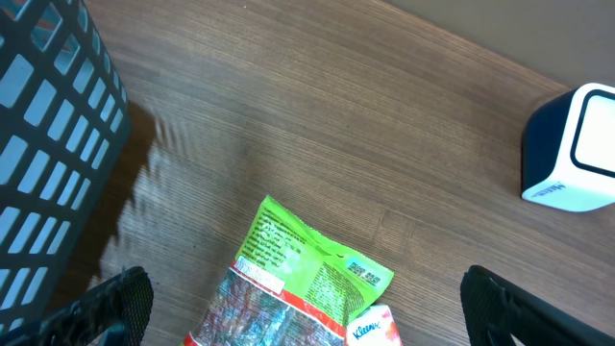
[INFO] fingertip plane to the snack bag located at (300, 284): 0.13 metres
[INFO] wrist cam up-down from the tool axis to the snack bag located at (300, 284): 0.13 metres down
